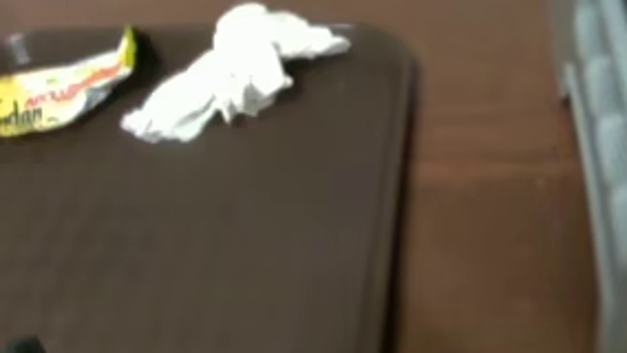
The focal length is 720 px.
From where this photo was taken, how far away is the spot at (427, 1) in centimetres? A rough figure will do. Say it as you would aloud.
Forty-seven centimetres

From where this photo was taken, how far away is the spot at (396, 314) in centimetres? A rough figure will do. Say it as you would aloud.
Thirty-one centimetres

From where this photo was taken, how far away is the spot at (80, 100) in centimetres? A rough figure will do. Say it as you would aloud.
Forty-four centimetres

From where this photo was taken, how far away is the spot at (422, 76) in centimetres? A rough figure will do. Say it as you would aloud.
Forty-two centimetres

From where this photo was taken, how far away is the spot at (73, 133) in centimetres? A rough figure will do. Say it as you would aloud.
Forty-three centimetres

From where this photo was taken, how far away is the spot at (597, 12) in centimetres? A rough figure will do. Say it as you would aloud.
Thirty-one centimetres

Kindly provide the distance between the spot at (396, 314) and the spot at (597, 12). Give it in centimetres. A rough figure will do. Say it as you would aloud.
Seventeen centimetres

